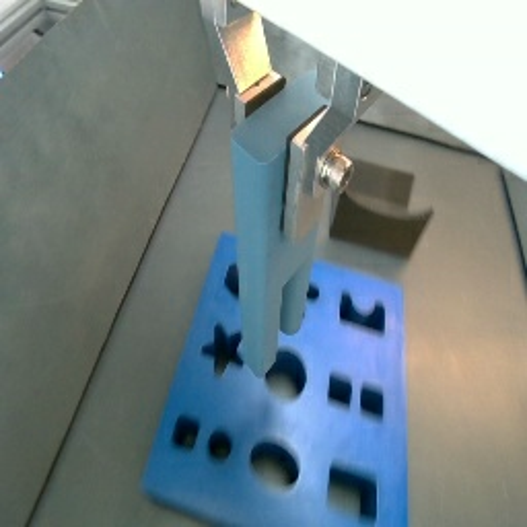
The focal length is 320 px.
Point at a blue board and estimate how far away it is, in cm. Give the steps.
Pixel: (320, 439)
Edge pixels: (177, 366), (407, 433)
Apparent size = √((407 − 177)² + (433 − 366)²) = 240 px
Actual size ≈ 23.1 cm
Depth = focal length × actual size ÷ apparent size = 320 × 23.1 ÷ 240 = 30.8 cm
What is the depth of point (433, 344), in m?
0.410
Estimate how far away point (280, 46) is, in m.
0.619
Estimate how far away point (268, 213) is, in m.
0.131
